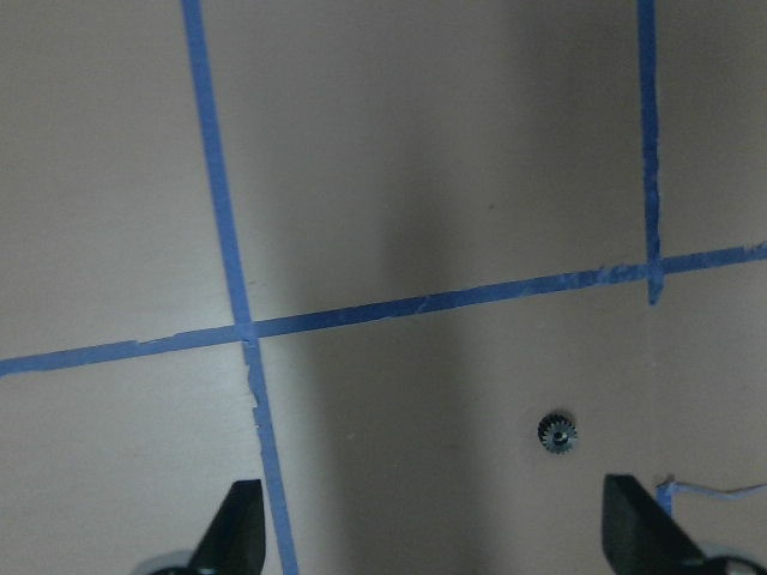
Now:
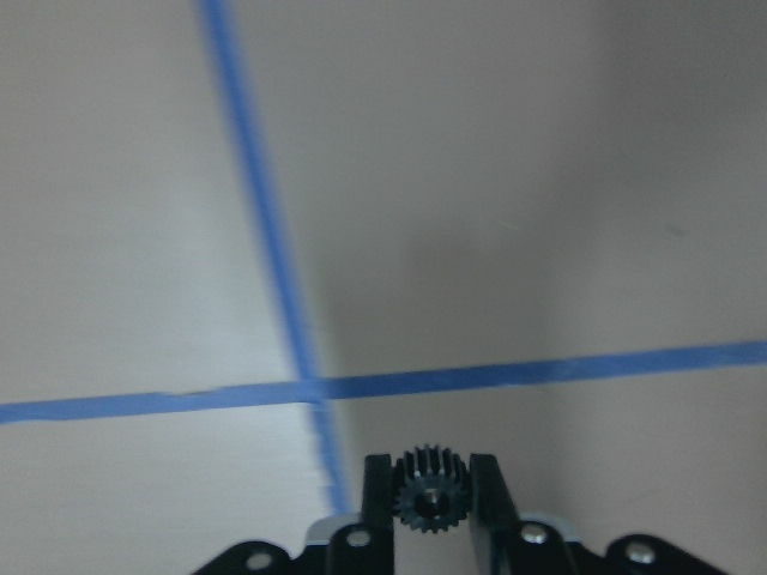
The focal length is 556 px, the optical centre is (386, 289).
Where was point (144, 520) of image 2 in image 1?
[87, 459]
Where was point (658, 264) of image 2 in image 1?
[458, 223]
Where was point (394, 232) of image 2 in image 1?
[276, 210]
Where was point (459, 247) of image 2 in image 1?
[322, 218]
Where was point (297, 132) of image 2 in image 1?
[202, 141]
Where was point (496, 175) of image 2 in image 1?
[343, 167]
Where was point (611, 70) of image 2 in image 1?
[411, 95]
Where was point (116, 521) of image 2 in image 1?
[63, 463]
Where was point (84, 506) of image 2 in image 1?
[35, 451]
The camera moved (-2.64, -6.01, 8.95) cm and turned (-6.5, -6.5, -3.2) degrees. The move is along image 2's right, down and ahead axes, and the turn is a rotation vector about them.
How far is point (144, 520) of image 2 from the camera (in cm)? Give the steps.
Match in image 1: (87, 459)
Lens distortion: small
Without the rotation = (87, 459) rotated by (6.5, 6.5, 3.2) degrees = (164, 371)
Shift in y = 371 − 520 = -149 px
Pixels from centre = 371 − 289 = 82 px
Depth = (focal length × move down − pixels from centre × move ahead) ÷ shift = (556 × (-6.01) − 82 × 8.95) ÷ (-149) = (-3341.56 − 733.9) ÷ (-149) = -4075.46 ÷ (-149) = 27.4 cm
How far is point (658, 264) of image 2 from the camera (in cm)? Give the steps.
Match in image 1: (458, 223)
Lens distortion: small
Without the rotation = (458, 223) rotated by (6.5, 6.5, 3.2) degrees = (531, 162)
Shift in x = 531 − 658 = -127 px
Pixels from centre = 531 − 386 = 145 px
Depth = (focal length × move right − pixels from centre × move ahead) ÷ shift = (556 × (-2.64) − 145 × 8.95) ÷ (-127) = (-1467.84 − 1297.75) ÷ (-127) = -2765.59 ÷ (-127) = 21.8 cm
